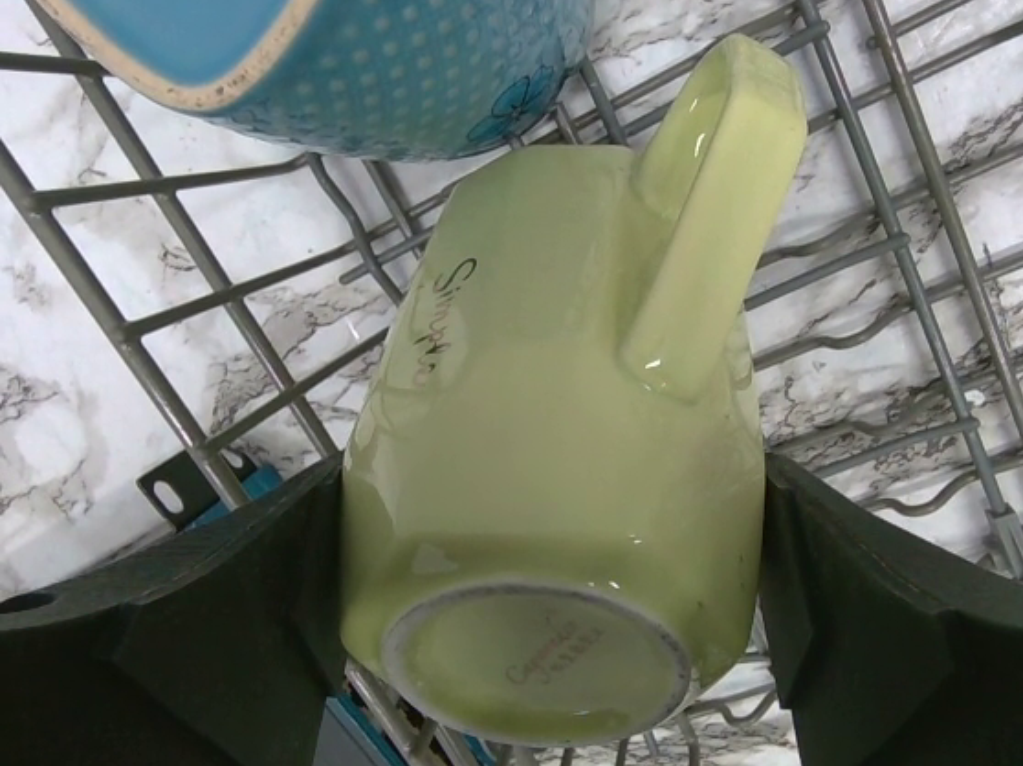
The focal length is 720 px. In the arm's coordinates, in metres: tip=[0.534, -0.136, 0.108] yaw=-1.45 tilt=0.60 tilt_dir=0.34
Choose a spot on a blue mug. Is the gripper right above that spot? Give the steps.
Blue mug: at (389, 44)
Where the gripper would land: (560, 470)
Error right in the image ~ -0.021 m
Error up in the image ~ 0.079 m
Image right, in the arm's axes = (cos(yaw), sin(yaw)) = (cos(-1.45), sin(-1.45)) = (0.121, -0.993)
Image up, in the arm's axes = (-sin(yaw), cos(yaw)) = (0.993, 0.121)
Move = error right * image right + error up * image up = -0.021 * (0.121, -0.993) + 0.079 * (0.993, 0.121) = (0.076, 0.030) m
New position = tip + move = (0.534, -0.136) + (0.076, 0.030) = (0.610, -0.106) m
Length of the move = sqrt(0.076**2 + 0.030**2) = 0.082 m
Lined up (within 0.02 m)? 0.082 >= 0.02, so no
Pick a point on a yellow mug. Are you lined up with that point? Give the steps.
Yellow mug: at (556, 481)
Where the gripper would land: (560, 470)
Error right in the image ~ 0.010 m
Error up in the image ~ 0.021 m
Image right, in the arm's axes = (cos(yaw), sin(yaw)) = (cos(-1.45), sin(-1.45)) = (0.121, -0.993)
Image up, in the arm's axes = (-sin(yaw), cos(yaw)) = (0.993, 0.121)
Move = error right * image right + error up * image up = 0.010 * (0.121, -0.993) + 0.021 * (0.993, 0.121) = (0.022, -0.007) m
New position = tip + move = (0.534, -0.136) + (0.022, -0.007) = (0.556, -0.143) m
Length of the move = sqrt(0.022**2 + (-0.007)**2) = 0.023 m
Lined up (within 0.02 m)? 0.023 >= 0.02, so no
